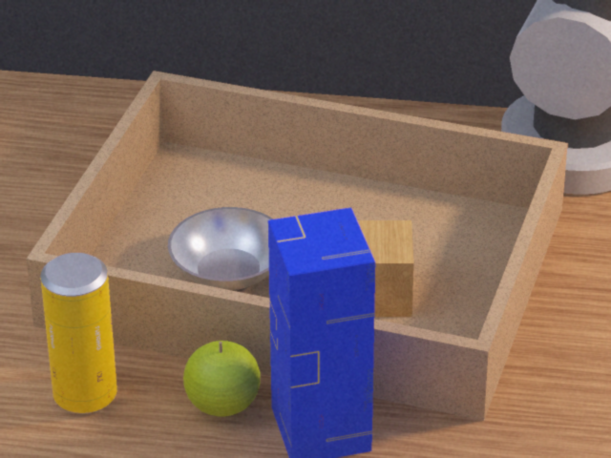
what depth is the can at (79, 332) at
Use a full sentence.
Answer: Looking through the camera, the can at (79, 332) is about 1.69 m away.
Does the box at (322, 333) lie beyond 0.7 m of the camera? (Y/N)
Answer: Y
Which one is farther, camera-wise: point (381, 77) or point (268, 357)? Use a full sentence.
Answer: Of point (381, 77) and point (268, 357), the more distant from the viewpoint is point (381, 77).
